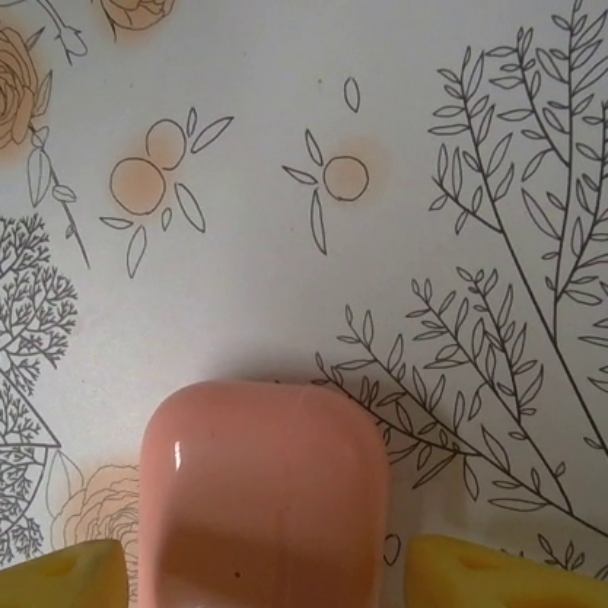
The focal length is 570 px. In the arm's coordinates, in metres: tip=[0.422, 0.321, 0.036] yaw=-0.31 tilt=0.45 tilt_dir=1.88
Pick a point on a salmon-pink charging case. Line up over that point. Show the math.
Salmon-pink charging case: pixel (263, 544)
Spot straight below the gripper: (266, 563)
Error right in the picture ≈ 0.000 m
Error up in the picture ≈ 0.005 m
Picture right, in the arm's axes = (cos(yaw), sin(yaw)) = (cos(-0.31), sin(-0.31)) = (0.952, -0.305)
Picture up, in the arm's axes = (-sin(yaw), cos(yaw)) = (0.305, 0.952)
Move = error right × picture right + error up × picture up = 0.000 × (0.952, -0.305) + 0.005 × (0.305, 0.952) = (0.002, 0.005) m
New position = tip + move = (0.422, 0.321) + (0.002, 0.005) = (0.424, 0.326) m
Length of the move = √(0.002² + 0.005²) = 0.005 m
Lined up before the move (within 0.02 m)? 0.005 < 0.02, so yes
